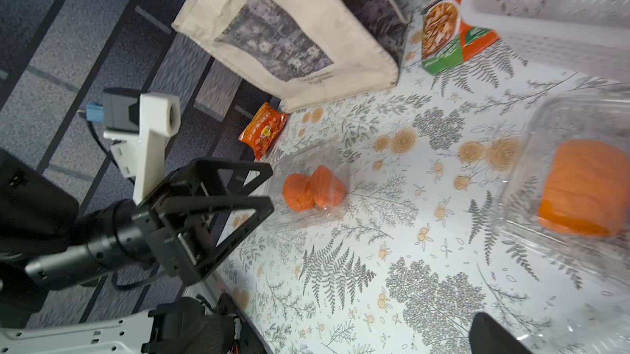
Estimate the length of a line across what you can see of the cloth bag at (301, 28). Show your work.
Real size ≈ 43.2 cm
Edges: (174, 28), (406, 28)
Size in the image = 406 - 174 = 232 px
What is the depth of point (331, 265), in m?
0.415
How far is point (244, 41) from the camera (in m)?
0.476
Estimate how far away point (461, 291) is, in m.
0.285
